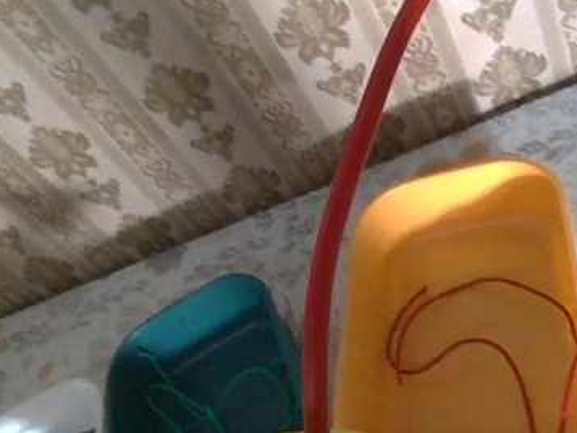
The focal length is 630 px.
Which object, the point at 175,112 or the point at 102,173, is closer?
the point at 175,112

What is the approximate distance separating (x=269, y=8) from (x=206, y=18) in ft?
0.179

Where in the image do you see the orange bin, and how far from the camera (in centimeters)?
(466,230), 52.3 centimeters

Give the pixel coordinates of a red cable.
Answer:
[356,163]

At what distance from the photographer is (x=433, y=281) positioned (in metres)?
0.514

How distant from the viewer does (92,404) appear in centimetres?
56.1

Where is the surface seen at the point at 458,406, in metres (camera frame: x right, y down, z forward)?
(0.120, 0.134, 0.439)

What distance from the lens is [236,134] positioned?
63.0cm

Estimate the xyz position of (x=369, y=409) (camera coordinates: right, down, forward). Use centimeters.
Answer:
(5.7, 13.6, 44.0)

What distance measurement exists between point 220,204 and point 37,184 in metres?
0.191

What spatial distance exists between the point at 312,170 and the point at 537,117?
0.743ft

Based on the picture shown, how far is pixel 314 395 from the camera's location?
0.256 feet

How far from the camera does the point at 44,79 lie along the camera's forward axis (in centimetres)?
57.8

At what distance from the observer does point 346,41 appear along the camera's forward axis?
0.560 meters

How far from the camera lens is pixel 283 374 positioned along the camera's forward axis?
1.724ft

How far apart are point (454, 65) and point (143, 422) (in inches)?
16.64

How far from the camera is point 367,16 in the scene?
0.544m

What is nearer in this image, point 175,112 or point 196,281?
point 175,112
